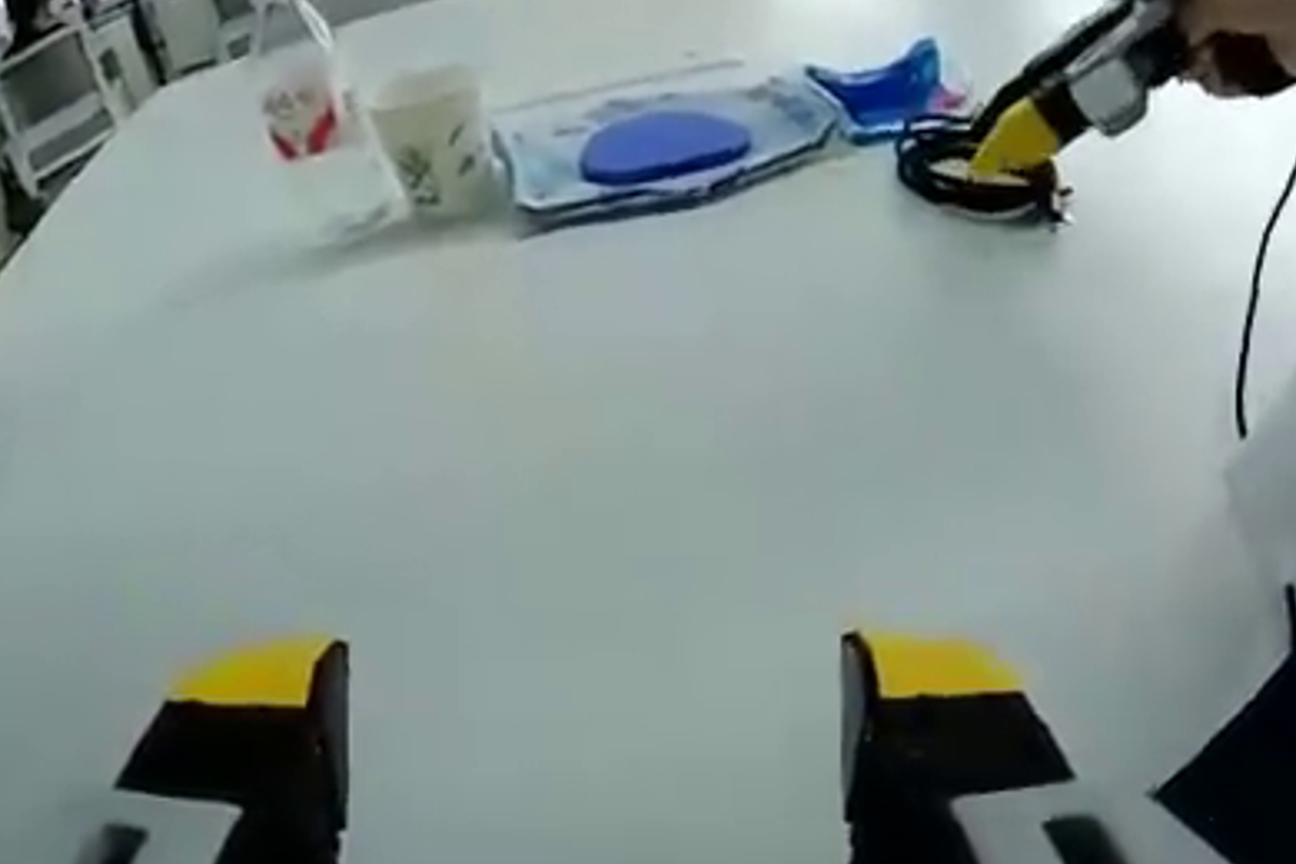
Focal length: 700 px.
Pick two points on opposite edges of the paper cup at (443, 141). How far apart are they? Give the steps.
Real size ≈ 5.9 cm
Opposite edges: (387, 154), (488, 132)
Apparent size = √((488 − 387)² + (154 − 132)²) = 103 px
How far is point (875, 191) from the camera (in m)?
0.376
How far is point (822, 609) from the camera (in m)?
0.195
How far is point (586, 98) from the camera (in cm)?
54.2
